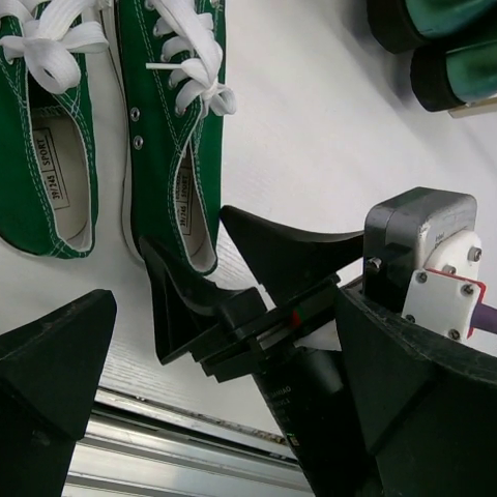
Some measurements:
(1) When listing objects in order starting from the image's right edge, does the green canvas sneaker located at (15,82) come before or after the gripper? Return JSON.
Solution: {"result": "after"}
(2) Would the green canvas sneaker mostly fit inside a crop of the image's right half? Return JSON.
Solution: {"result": "no"}
